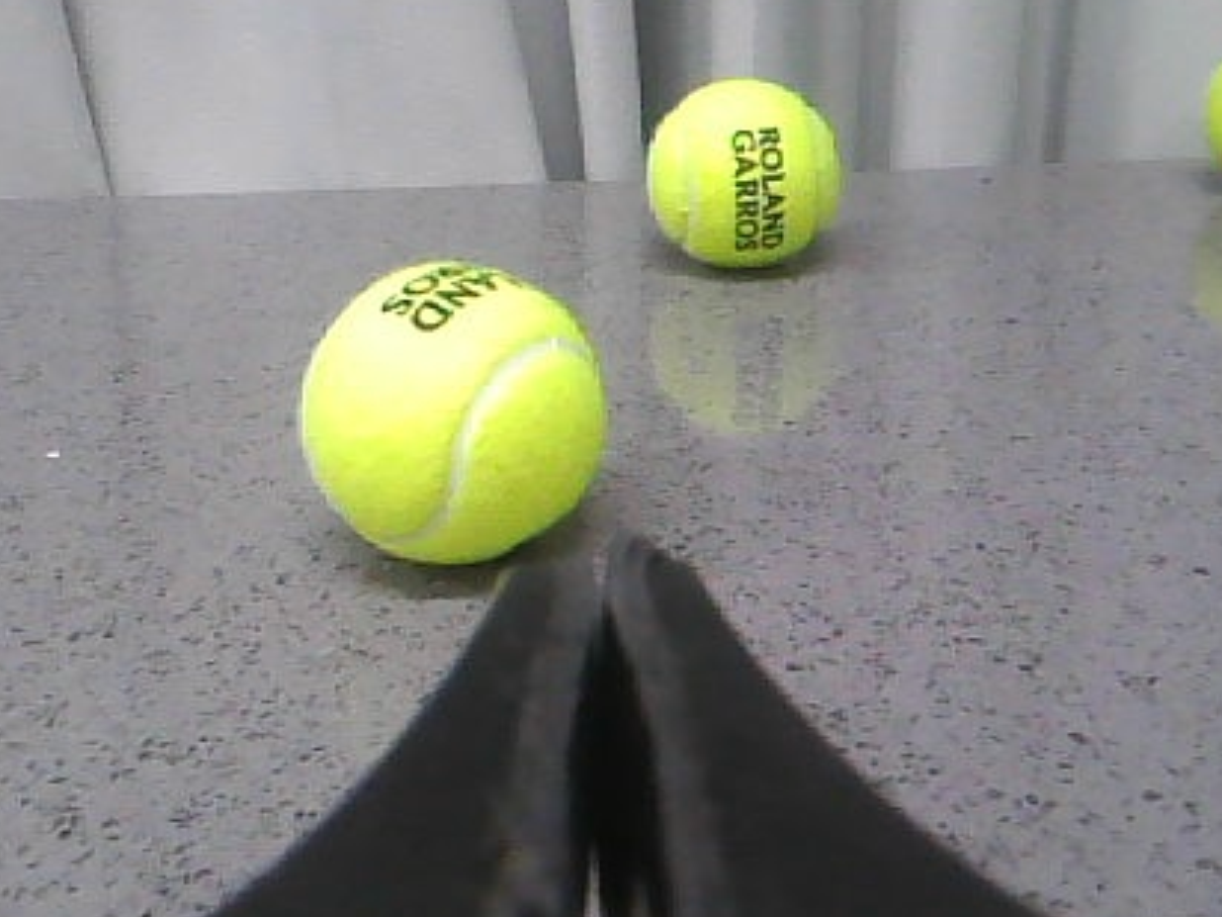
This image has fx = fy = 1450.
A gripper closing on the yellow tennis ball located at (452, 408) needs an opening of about 0.066 metres.
